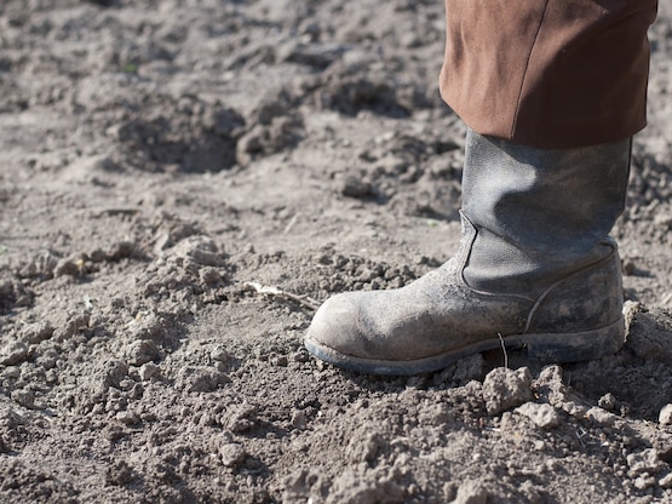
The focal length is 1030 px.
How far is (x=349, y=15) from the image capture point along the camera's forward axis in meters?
5.80

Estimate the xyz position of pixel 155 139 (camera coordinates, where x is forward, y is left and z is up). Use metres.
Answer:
(4.47, 0.78, 0.48)

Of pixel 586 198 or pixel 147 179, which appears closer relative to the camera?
pixel 586 198

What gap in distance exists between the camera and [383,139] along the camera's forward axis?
4240mm

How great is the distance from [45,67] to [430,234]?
8.40ft

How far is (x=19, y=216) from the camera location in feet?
12.1

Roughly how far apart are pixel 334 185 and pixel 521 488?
190cm

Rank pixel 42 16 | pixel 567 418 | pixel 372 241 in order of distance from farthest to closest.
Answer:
pixel 42 16, pixel 372 241, pixel 567 418

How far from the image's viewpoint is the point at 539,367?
98.7 inches

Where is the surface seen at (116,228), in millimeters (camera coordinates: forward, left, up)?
(3519, 747, 80)

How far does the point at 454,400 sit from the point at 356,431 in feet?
0.88

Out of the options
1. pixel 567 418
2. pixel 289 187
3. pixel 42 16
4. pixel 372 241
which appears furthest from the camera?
pixel 42 16

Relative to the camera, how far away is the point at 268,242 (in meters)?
3.35

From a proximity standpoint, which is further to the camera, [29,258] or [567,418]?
[29,258]

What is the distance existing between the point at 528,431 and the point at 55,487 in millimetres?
1035

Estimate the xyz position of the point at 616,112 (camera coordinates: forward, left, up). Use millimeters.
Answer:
(2200, -602, 300)

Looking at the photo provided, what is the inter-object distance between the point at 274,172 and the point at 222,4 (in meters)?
2.28

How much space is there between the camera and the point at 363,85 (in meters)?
4.69

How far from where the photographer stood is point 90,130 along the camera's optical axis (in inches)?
176

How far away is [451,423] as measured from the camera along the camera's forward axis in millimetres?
2311

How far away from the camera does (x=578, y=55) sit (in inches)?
82.9

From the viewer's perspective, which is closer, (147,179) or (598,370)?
(598,370)

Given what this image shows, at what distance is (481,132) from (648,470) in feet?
2.69
